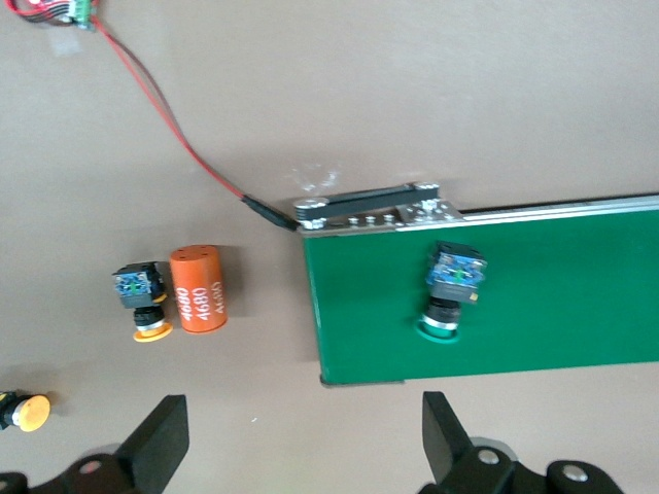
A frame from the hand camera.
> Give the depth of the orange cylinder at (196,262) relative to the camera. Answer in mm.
369 mm
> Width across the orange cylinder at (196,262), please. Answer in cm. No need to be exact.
5 cm
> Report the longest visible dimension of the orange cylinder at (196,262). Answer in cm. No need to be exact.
9 cm
